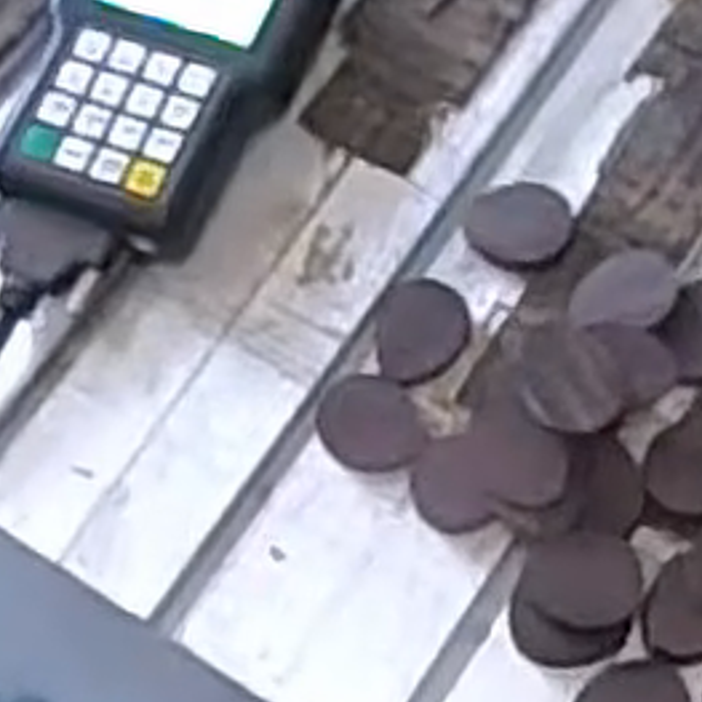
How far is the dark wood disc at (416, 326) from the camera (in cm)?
70.2
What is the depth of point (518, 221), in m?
0.715
